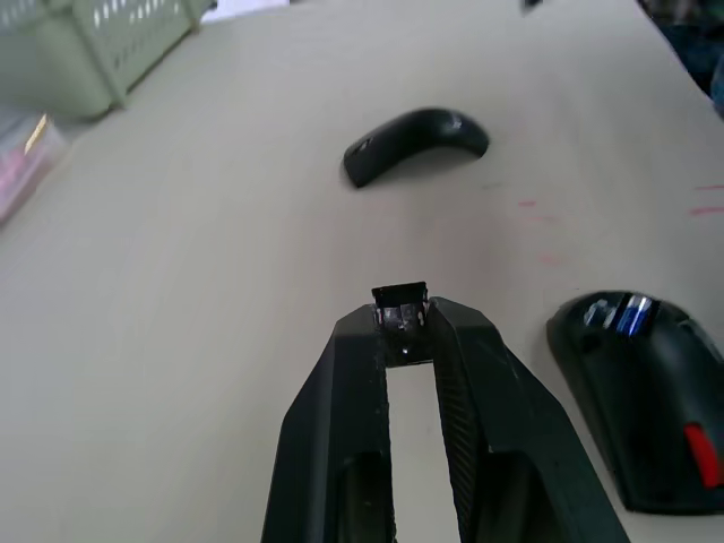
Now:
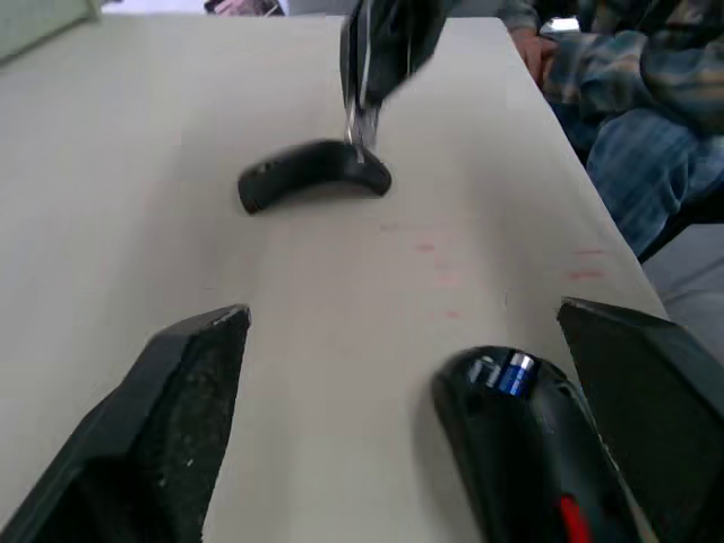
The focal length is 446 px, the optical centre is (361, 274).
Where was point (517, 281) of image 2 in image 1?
[630, 225]
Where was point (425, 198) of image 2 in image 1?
[525, 153]
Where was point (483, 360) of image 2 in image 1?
[597, 304]
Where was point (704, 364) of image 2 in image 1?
on the gripper
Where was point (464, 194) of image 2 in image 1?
[565, 143]
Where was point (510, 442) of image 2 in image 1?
[631, 378]
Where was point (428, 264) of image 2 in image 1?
[533, 217]
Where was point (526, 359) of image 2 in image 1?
[643, 300]
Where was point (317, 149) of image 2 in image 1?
[412, 119]
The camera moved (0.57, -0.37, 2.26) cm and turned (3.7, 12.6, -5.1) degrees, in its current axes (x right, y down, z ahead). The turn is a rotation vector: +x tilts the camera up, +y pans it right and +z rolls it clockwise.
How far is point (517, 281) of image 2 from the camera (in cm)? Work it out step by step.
In image 1: (630, 225)
Lens distortion: small
With the camera's turn undone = (630, 225) rotated by (-3.7, -12.6, 5.1) degrees = (511, 275)
Shift in x = 511 - 517 = -6 px, too small to triangulate
Estimated depth ≈ 26.9 cm
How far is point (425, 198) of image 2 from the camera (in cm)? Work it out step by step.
In image 1: (525, 153)
Lens distortion: small
With the camera's turn undone = (525, 153) rotated by (-3.7, -12.6, 5.1) degrees = (427, 199)
Shift in x = 427 - 425 = 2 px, too small to triangulate
Estimated depth ≈ 32.7 cm
